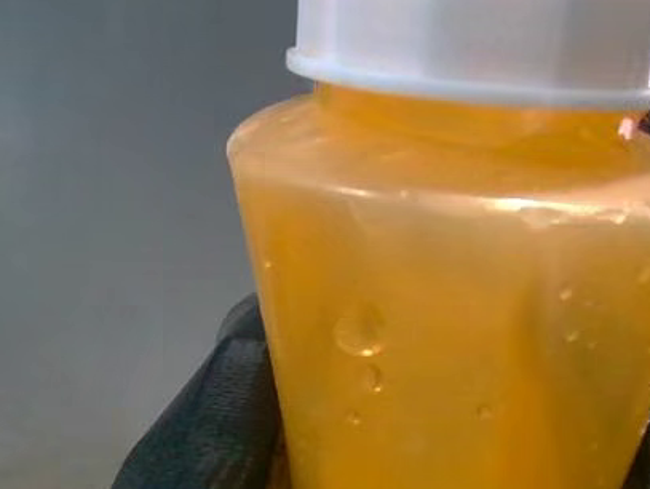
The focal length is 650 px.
Q: Please tell me the depth of pixel <623, 473> as seen from the camera.
A: 5.9 centimeters
Q: Camera distance of pixel <315, 293>?
A: 5.6 centimeters
Q: What's the camera depth reading for pixel <376, 42>?
A: 5.8 centimeters
